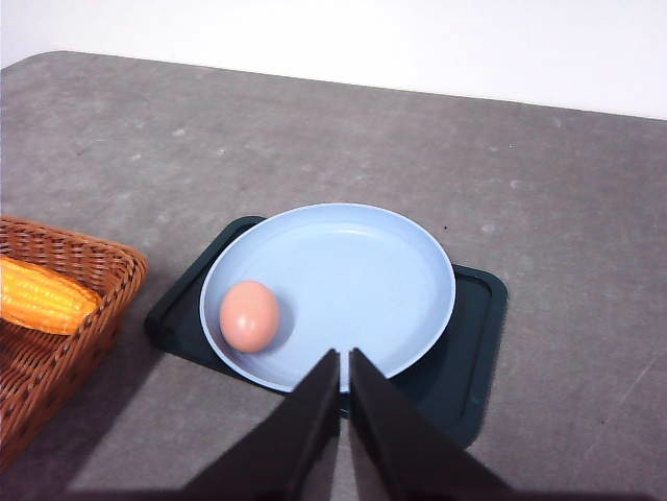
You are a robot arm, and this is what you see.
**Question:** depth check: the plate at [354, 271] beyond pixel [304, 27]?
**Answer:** no

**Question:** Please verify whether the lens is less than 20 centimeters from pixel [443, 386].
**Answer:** no

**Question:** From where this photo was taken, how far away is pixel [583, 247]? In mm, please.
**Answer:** about 435 millimeters

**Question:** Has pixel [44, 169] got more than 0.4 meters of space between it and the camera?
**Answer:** yes

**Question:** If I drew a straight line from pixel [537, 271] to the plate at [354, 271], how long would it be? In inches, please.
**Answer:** about 6.3 inches

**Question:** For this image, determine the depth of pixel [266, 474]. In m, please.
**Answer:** about 0.068 meters

